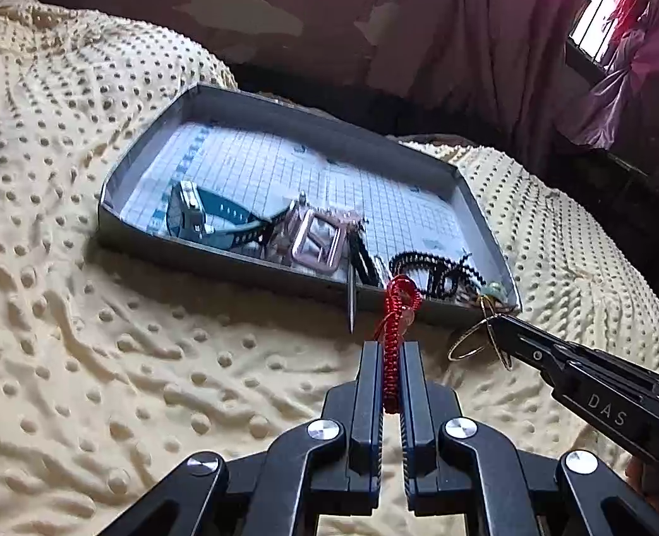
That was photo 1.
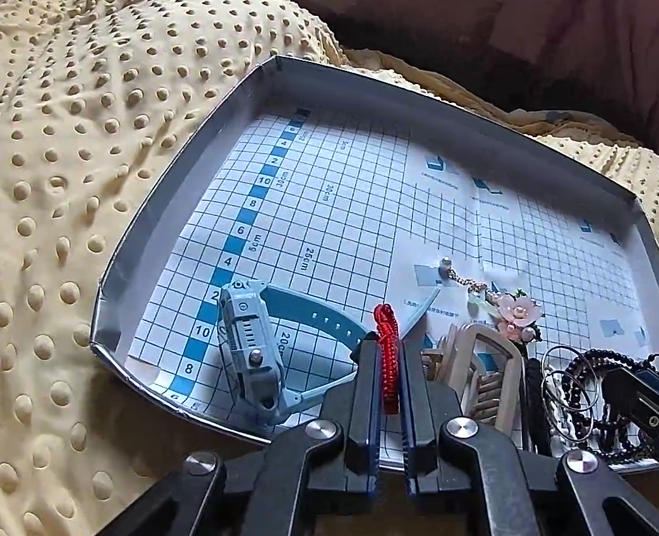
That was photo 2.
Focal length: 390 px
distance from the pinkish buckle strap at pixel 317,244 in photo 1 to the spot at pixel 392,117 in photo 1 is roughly 37.2 in
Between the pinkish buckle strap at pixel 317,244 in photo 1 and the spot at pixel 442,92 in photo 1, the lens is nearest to the pinkish buckle strap at pixel 317,244 in photo 1.
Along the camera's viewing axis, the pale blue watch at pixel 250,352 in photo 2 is 5.2 in out.
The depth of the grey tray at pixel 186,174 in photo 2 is 7.8 in.
